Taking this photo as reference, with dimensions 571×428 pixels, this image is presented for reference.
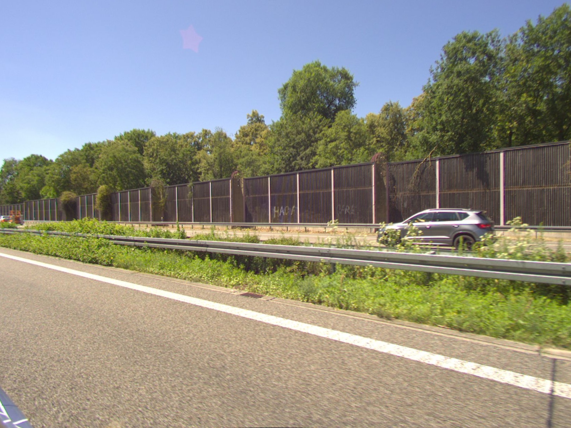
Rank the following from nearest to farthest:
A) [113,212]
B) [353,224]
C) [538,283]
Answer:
[538,283]
[353,224]
[113,212]

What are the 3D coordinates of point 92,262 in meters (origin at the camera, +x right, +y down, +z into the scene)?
(-6.38, 1.57, 11.59)

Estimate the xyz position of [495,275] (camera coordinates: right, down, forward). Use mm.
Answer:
(3212, 912, 5570)

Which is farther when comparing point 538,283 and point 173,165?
point 173,165

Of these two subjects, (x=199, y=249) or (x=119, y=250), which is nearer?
(x=199, y=249)

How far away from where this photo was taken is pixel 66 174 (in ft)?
231

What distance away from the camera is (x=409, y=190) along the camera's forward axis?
1070 inches

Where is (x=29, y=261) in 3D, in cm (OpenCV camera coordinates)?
(-886, 160, 1205)

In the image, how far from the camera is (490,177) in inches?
917

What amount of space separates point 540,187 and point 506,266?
64.8 feet

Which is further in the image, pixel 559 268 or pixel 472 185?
pixel 472 185

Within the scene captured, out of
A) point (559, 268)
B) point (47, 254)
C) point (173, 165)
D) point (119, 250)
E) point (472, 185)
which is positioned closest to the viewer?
point (559, 268)

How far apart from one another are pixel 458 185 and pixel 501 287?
828 inches

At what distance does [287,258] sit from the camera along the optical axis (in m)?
8.07

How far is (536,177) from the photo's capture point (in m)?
21.5

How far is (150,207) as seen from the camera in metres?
47.8

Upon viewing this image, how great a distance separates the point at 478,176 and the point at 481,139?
96.0 inches

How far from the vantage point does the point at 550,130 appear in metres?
22.3

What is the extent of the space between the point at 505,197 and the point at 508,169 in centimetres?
162

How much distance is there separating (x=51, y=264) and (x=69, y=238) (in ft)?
11.9

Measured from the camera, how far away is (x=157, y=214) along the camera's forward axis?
48.9 m

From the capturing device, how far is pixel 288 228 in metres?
34.3

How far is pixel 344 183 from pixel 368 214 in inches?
129
